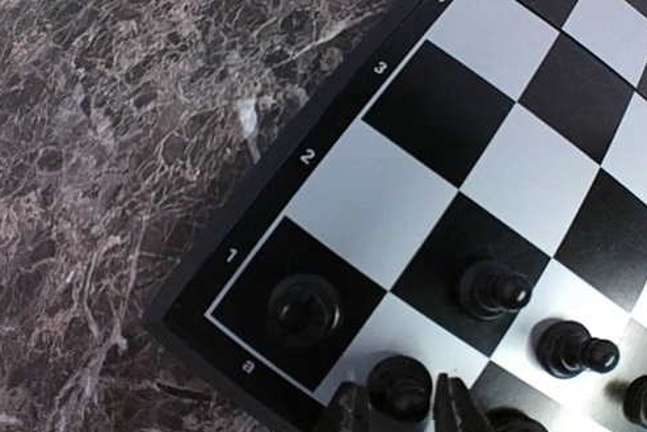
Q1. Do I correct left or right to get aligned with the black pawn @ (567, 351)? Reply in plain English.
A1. Aligning the TCP with the black pawn @ (567, 351) requires a shift to the right.

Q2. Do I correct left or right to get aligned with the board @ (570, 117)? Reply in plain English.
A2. Aligning the TCP with the board @ (570, 117) requires a shift to the right.

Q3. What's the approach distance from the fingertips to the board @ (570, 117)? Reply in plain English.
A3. In the pointing direction, the distance still to close between the jaws and the board @ (570, 117) is 5.7 cm.

